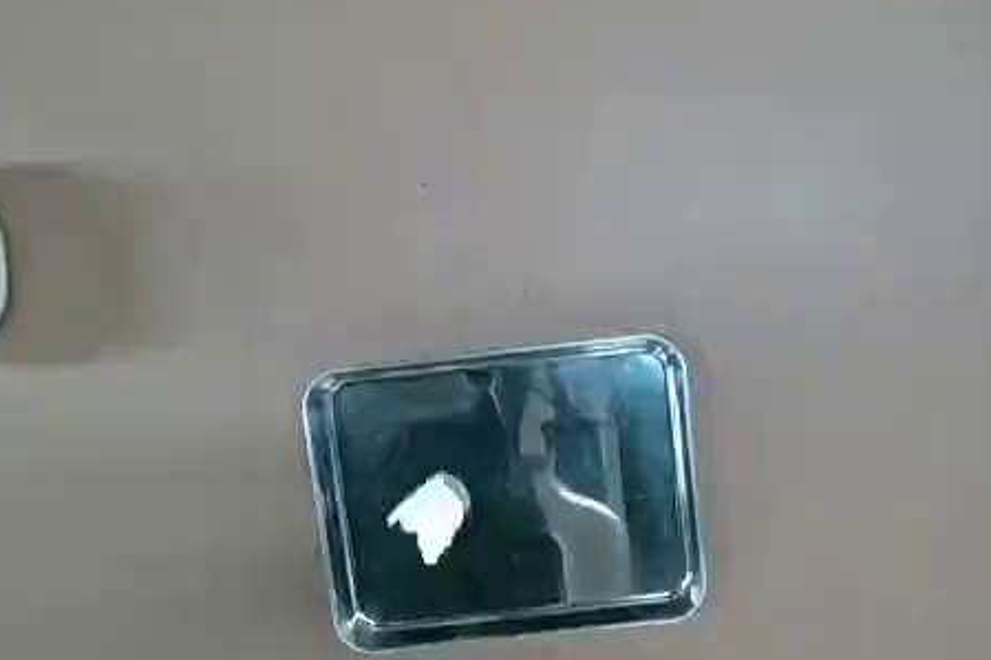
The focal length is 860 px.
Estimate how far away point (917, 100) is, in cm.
58.0
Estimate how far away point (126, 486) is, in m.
0.607
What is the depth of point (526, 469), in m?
0.601
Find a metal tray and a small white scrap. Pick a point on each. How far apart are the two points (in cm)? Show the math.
Metal tray: at (504, 486), depth: about 60.2 cm
Small white scrap: at (429, 511), depth: about 60.4 cm
Gap across the image: about 5.6 cm
Depth gap = 60.4 - 60.2 = 0.2 cm
Total distance = sqrt(gap across the image^2 + depth gap^2) = sqrt(5.6^2 + 0.2^2) = 5.6 cm
